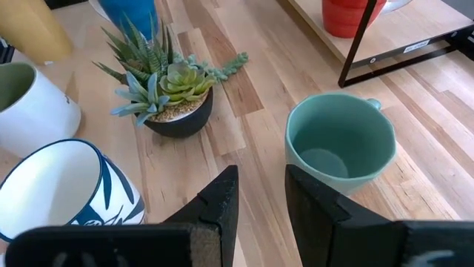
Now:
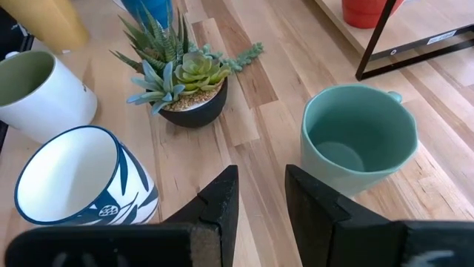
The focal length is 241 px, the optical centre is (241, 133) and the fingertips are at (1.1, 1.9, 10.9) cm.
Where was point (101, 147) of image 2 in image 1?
[84, 161]
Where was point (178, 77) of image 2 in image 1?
[163, 88]
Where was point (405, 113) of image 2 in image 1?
[384, 120]
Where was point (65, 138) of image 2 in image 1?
[46, 152]
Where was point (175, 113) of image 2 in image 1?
[160, 123]
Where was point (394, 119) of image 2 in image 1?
[374, 125]
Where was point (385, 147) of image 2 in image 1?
[367, 153]
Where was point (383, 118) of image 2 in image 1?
[363, 124]
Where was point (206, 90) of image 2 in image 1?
[191, 100]
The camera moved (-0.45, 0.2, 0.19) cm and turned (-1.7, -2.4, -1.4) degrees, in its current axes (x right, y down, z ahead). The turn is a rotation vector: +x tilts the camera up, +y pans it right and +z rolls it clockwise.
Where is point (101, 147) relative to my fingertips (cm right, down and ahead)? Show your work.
Match in image 1: (84, 161)
Lens distortion: small
With the camera's turn undone = (84, 161) rotated by (1.7, 2.4, 1.4) degrees = (98, 150)
Parallax in x = 98 − 101 = -3 px, too small to triangulate
Depth by eye ≈ 22.5 cm
Right of the camera = (x − centre x) × depth / focal length = (101 − 241) × 22.5 / 241 = -13.1 cm
Down from the camera = (y − centre y) × depth / focal length = (147 − 133) × 22.5 / 241 = 1.3 cm
From the fingertips = (right, down, depth) − fingertips = (-13.1, 1.3, 22.5) − (1.1, 1.9, 10.9) = (-14.2, -0.6, 11.6) cm
Would closing now pinch that exact spot? no
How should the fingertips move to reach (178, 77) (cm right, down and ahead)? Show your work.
Match in image 1: (163, 88)
Lens distortion: small
With the camera's turn undone = (163, 88) rotated by (1.7, 2.4, 1.4) degrees = (175, 79)
Parallax in x = 175 − 178 = -3 px, too small to triangulate
Depth by eye ≈ 27.1 cm
Right of the camera = (x − centre x) × depth / focal length = (178 − 241) × 27.1 / 241 = -7.1 cm
Down from the camera = (y − centre y) × depth / focal length = (77 − 133) × 27.1 / 241 = -6.3 cm
From the fingertips = (right, down, depth) − fingertips = (-7.1, -6.3, 27.1) − (1.1, 1.9, 10.9) = (-8.2, -8.2, 16.2) cm
Would closing now pinch that exact spot? no
